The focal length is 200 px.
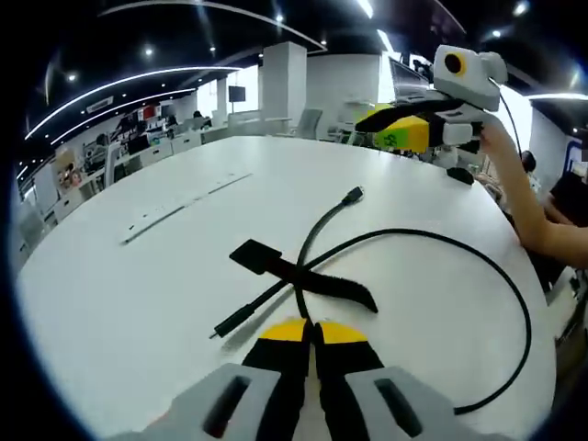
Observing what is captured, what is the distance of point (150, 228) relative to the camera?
22.1 centimetres

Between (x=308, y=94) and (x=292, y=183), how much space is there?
16.567 feet

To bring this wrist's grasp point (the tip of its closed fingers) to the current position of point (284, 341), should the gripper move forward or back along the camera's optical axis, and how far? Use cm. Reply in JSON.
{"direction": "back", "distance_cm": 4.9}

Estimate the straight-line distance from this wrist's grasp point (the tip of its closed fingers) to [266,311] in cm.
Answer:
3.4

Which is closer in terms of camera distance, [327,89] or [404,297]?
[404,297]

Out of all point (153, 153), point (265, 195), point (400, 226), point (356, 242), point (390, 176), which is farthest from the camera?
point (153, 153)

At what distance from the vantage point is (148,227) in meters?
0.222

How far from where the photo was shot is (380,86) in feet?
10.983

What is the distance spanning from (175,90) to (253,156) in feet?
24.810

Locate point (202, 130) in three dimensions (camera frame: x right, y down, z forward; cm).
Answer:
(-142.6, -128.8, 209.3)

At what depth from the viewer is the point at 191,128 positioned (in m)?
2.714

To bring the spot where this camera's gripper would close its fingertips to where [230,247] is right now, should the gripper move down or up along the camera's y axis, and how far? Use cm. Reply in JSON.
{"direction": "up", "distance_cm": 2.8}

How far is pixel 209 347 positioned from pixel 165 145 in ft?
7.646

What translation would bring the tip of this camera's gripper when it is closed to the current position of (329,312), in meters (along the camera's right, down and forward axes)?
(0.018, 0.014, 0.011)

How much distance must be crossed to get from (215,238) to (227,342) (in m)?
0.128

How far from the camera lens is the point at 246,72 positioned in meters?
4.083

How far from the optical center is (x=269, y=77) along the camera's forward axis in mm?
3315

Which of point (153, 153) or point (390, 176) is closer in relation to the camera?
point (390, 176)

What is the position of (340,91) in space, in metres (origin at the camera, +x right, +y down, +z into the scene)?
(0.765, -3.243, 3.785)

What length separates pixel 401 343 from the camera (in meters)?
0.109

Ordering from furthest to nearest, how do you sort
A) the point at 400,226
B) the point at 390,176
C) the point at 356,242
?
the point at 390,176 > the point at 400,226 > the point at 356,242

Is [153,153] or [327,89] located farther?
[327,89]

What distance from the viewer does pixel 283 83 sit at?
10.710 ft

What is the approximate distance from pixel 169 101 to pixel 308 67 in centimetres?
523.1

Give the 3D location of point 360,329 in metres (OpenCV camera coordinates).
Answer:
(0.038, 0.074, 0.122)

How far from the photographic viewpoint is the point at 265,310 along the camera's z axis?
13.5cm

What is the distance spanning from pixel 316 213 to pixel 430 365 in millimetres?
213
